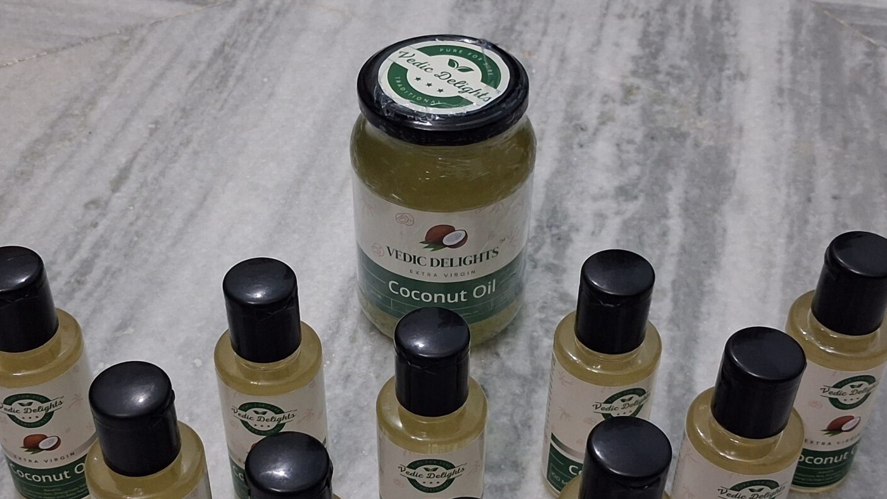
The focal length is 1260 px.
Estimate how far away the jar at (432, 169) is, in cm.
61.3
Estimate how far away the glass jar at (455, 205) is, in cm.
61.3
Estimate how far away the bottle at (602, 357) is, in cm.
52.6
